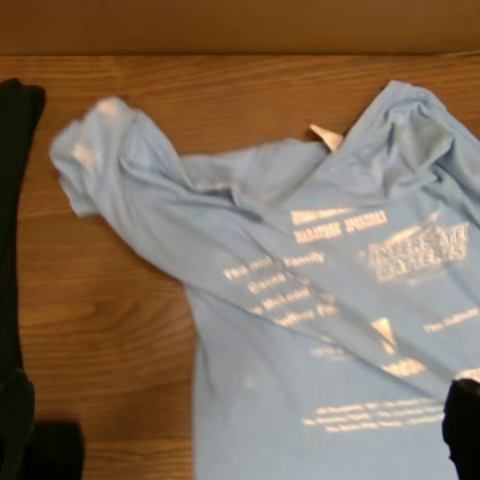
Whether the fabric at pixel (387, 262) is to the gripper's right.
Yep.
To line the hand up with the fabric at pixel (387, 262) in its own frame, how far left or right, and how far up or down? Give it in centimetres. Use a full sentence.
The in-plane displacement from the gripper axis to the fabric at pixel (387, 262) amounts to 14.6cm to the right and 13.8cm down.
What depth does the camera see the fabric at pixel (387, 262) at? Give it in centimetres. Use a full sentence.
In this image, the depth of the fabric at pixel (387, 262) is roughly 43.4cm.
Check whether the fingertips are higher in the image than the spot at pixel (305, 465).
Yep.
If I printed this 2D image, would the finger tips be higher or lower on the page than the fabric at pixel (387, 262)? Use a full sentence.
The finger tips are lower in the 2D image.
